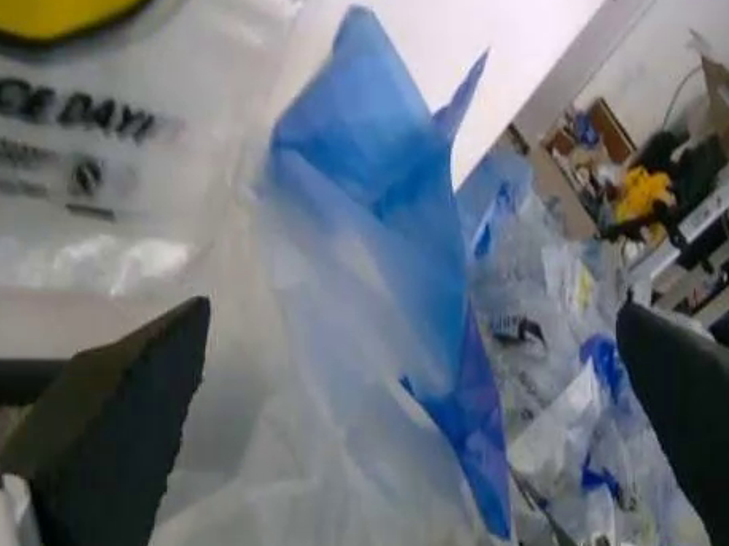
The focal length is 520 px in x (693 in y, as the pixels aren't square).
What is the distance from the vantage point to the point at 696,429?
9.6cm

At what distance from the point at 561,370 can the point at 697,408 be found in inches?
31.04

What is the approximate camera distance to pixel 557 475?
74.4 cm

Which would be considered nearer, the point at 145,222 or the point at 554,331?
the point at 145,222

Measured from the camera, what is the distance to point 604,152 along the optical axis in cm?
410.3

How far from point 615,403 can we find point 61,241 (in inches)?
34.58

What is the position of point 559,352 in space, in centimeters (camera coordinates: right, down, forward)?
(32.6, 10.0, 84.8)

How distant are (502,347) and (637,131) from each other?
3836mm

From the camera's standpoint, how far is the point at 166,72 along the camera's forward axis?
32.0cm

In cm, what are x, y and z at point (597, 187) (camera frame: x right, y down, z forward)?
(185.7, -50.5, 409.6)

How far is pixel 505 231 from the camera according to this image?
1.01 m

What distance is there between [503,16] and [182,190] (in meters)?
0.32

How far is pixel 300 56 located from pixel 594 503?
637 millimetres

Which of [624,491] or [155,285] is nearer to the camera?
[155,285]

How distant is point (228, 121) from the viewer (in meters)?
0.37

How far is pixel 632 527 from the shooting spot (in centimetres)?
79.8

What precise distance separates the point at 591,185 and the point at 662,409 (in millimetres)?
4421

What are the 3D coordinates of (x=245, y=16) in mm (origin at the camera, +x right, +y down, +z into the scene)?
(-74, -120, 333)

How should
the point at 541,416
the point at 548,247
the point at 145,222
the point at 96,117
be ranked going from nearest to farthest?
the point at 96,117, the point at 145,222, the point at 541,416, the point at 548,247

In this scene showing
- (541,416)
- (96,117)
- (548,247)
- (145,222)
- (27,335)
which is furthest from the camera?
(548,247)

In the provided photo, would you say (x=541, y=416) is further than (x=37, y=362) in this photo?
Yes

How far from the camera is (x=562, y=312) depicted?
85.9 centimetres

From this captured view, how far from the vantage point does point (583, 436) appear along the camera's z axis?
0.77 metres
